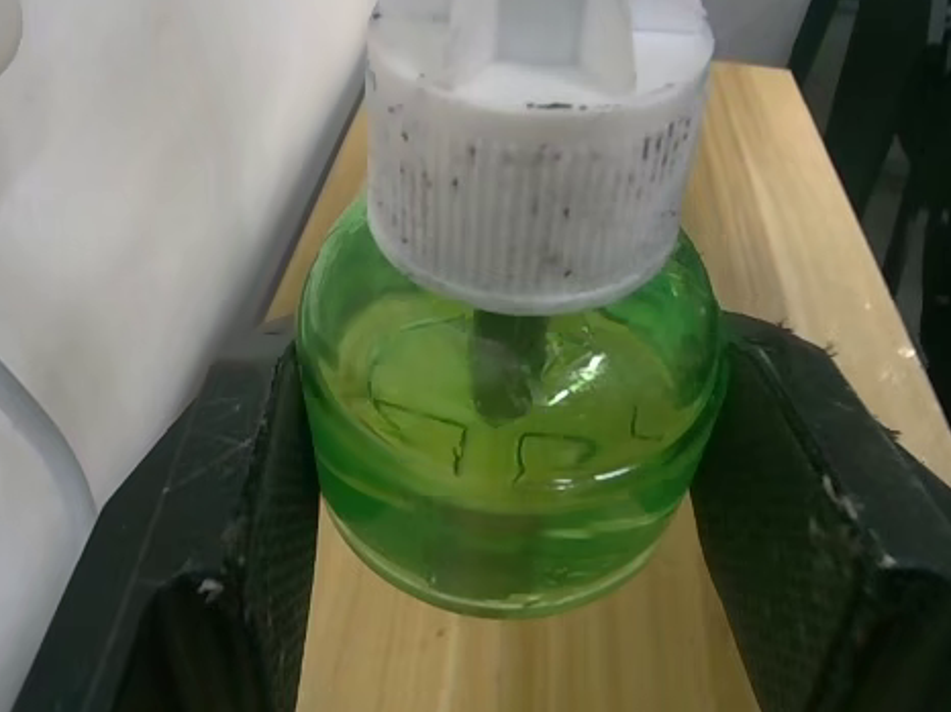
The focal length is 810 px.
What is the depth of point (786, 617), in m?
0.067
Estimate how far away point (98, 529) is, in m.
0.061
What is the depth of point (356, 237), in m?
0.075
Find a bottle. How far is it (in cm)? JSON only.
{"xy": [505, 423], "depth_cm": 6.9}
